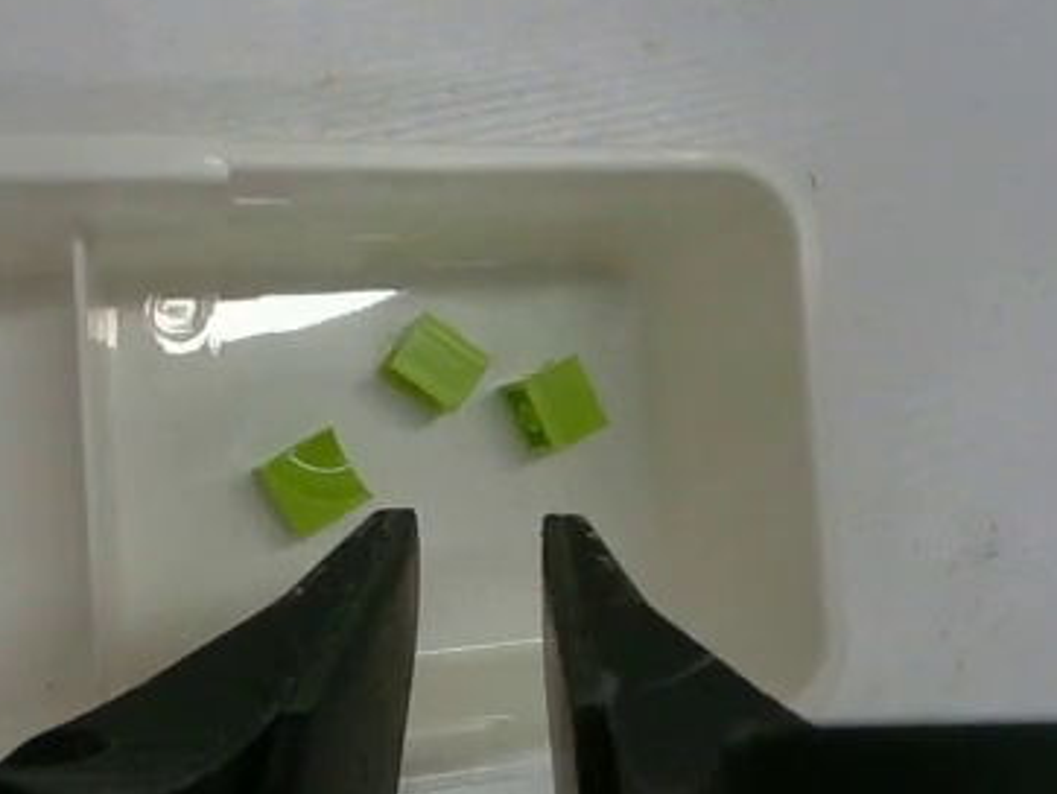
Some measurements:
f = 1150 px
Seen from the camera, which direction should I sweep my arm to get from the square lime brick at (553, 404) over to the lime green lego at (313, 486): left or right?
left
Sliding the square lime brick at (553, 404) away from the lime green lego at (313, 486)? Push it right or left, as the camera sees it?
right
